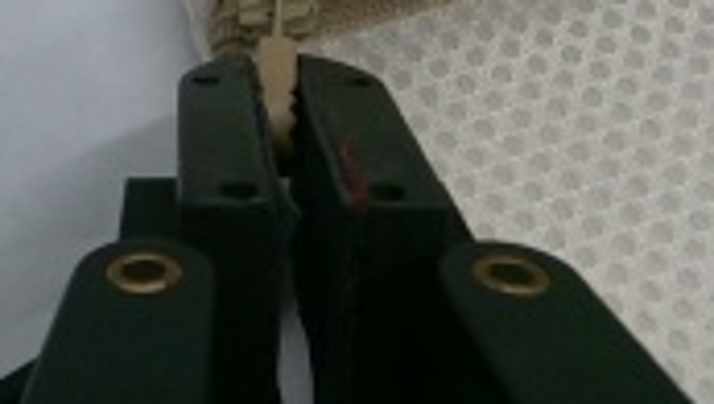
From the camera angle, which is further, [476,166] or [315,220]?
[476,166]

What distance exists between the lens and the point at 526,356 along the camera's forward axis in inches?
2.67

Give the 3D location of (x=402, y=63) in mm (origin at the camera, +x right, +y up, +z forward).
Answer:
(5, 17, 113)

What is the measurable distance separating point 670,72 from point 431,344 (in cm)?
6.0

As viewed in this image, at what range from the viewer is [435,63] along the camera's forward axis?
11.4 centimetres

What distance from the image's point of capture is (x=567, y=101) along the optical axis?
0.375 feet

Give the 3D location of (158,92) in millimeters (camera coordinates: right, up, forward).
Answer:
(-28, 15, 124)

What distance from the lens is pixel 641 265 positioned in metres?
0.11

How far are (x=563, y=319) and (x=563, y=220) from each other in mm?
36

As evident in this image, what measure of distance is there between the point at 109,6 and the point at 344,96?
53 mm

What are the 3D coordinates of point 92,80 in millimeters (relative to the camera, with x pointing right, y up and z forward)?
(-38, 17, 124)

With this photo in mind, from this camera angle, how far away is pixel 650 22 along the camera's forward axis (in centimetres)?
12.3

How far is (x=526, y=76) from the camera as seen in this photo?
0.12m

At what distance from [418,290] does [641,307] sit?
35mm

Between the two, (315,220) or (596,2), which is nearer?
(315,220)

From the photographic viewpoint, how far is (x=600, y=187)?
109 mm

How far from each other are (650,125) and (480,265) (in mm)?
47

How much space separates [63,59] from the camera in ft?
0.41

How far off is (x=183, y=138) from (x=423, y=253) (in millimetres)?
25

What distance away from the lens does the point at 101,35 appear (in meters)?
0.13
